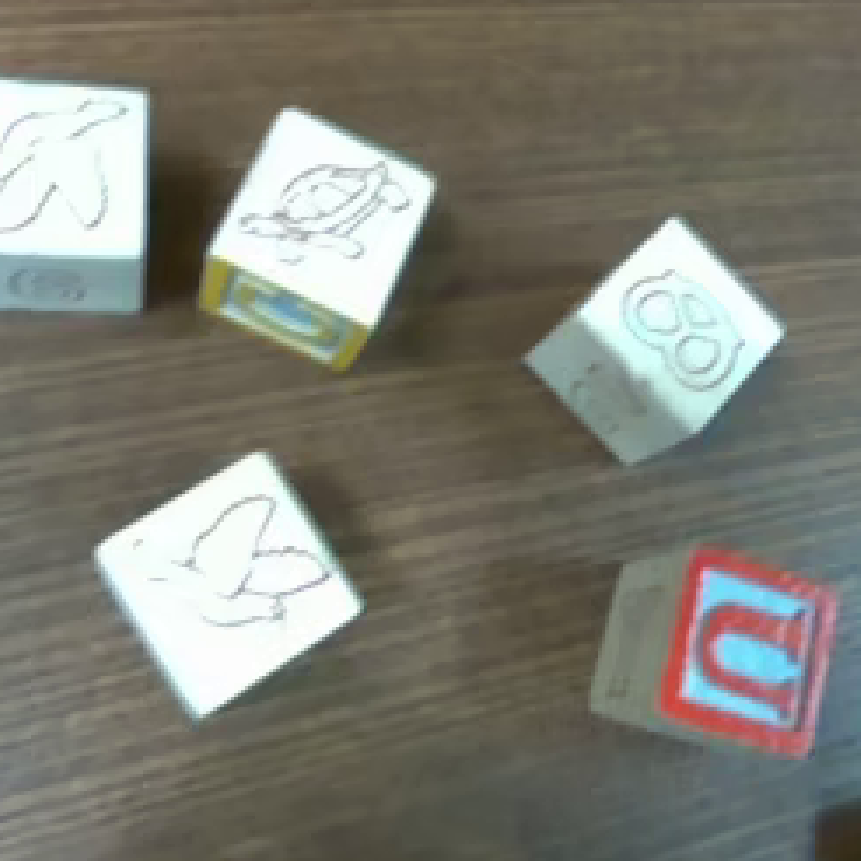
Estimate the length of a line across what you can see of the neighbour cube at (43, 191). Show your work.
True span: about 3.8 cm
Edges: (37, 310), (50, 86)
Apparent span = sqrt((50 - 37)^2 + (310 - 86)^2) = 224 px
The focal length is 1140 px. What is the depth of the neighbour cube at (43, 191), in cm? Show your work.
Distance = focal length * true span / apparent span = 1140 * 3.8 / 224 = 19.3 cm
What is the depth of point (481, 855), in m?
0.203
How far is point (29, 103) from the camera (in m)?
0.180
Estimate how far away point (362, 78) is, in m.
0.232
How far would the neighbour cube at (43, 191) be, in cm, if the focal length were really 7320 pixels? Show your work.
Distance = focal length * true span / apparent span = 7320 * 3.8 / 224 = 124.2 cm
